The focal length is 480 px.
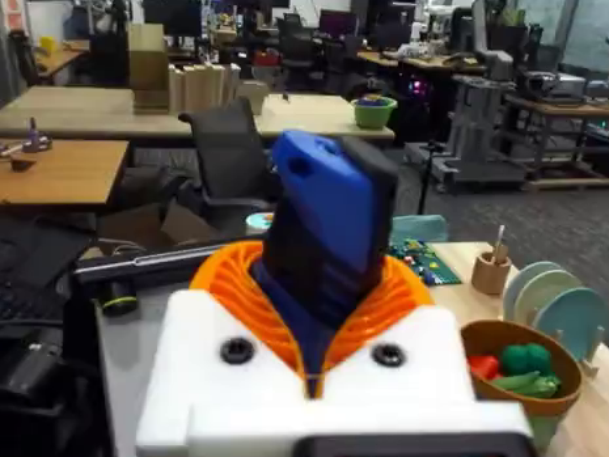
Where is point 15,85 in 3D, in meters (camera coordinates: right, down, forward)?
(-1.652, -0.816, 2.701)

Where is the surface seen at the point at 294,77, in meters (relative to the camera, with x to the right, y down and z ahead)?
(-0.120, -1.683, 5.328)

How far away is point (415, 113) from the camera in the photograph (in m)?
4.667

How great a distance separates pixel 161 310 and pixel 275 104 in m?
2.617

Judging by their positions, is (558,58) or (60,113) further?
(558,58)

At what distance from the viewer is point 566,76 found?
4101 mm

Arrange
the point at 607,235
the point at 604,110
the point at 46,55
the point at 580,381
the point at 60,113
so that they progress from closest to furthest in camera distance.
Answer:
1. the point at 580,381
2. the point at 60,113
3. the point at 607,235
4. the point at 604,110
5. the point at 46,55

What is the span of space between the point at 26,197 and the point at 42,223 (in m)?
0.574

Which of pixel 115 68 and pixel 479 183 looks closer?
pixel 479 183

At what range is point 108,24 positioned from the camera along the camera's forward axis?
212.49 inches

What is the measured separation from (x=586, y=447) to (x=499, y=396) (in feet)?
0.529

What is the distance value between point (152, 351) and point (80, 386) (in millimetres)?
113

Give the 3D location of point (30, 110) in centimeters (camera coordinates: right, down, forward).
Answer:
(-130.6, -56.3, 226.1)

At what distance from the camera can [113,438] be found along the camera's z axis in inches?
10.60

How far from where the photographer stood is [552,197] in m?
4.005

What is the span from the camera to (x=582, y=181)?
166.57 inches

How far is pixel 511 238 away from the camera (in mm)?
3205

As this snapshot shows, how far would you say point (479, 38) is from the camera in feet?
13.558

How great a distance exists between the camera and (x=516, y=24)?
14.200 feet

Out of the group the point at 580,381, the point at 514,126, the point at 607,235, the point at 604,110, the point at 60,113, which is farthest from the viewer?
the point at 514,126

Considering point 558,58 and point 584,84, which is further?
point 558,58

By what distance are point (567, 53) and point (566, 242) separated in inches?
124.75

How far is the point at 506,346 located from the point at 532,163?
4133 millimetres
